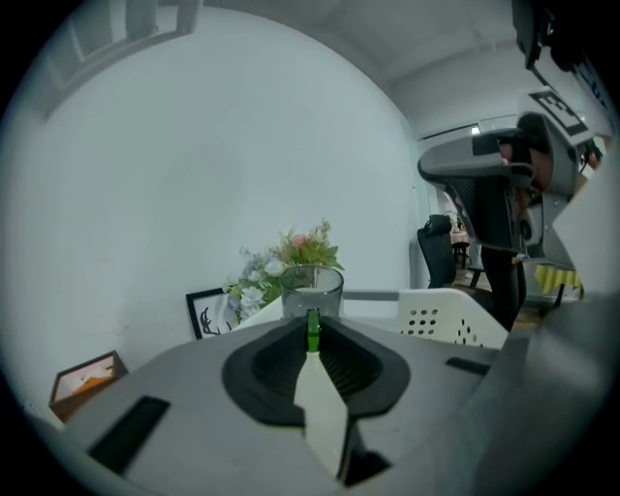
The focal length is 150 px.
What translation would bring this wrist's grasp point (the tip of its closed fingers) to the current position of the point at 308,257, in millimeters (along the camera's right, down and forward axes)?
(-17, -27, 250)

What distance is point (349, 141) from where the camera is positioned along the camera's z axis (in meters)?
0.624

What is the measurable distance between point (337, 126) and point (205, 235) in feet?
2.350

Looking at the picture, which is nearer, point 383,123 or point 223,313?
point 223,313

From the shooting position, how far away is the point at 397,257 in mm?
939

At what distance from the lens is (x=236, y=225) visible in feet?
1.124

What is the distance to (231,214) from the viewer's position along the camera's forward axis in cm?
33.4

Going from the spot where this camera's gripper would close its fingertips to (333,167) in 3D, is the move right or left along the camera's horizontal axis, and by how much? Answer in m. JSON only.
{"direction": "right", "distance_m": 0.080}

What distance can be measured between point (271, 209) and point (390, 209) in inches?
31.68

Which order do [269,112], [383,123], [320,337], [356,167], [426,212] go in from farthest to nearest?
[426,212]
[383,123]
[356,167]
[269,112]
[320,337]

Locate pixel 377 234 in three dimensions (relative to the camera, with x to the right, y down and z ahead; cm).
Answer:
(35.6, -6.5, 75.8)

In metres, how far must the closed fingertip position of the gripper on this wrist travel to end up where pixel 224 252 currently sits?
0.311

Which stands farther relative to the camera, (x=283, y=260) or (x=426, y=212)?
(x=426, y=212)

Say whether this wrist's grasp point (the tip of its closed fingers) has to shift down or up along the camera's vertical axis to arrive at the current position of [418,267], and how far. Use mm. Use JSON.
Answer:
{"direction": "down", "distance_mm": 159}

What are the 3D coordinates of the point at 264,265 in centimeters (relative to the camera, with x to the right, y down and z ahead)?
(-10.1, 4.1, 30.3)

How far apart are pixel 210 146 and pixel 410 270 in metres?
1.488

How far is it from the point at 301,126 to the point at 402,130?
169.5 centimetres

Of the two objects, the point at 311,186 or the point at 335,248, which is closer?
the point at 335,248

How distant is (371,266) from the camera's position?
71.9cm

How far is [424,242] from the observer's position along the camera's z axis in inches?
41.25

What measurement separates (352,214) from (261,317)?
0.557m

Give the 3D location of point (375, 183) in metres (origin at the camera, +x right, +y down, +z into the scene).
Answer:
(0.361, -0.362, 0.759)

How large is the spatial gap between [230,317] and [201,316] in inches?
2.77

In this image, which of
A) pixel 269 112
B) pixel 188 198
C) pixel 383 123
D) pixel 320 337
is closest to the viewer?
pixel 320 337

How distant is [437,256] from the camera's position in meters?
1.059

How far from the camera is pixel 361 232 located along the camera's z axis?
665mm

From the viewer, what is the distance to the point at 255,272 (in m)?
0.298
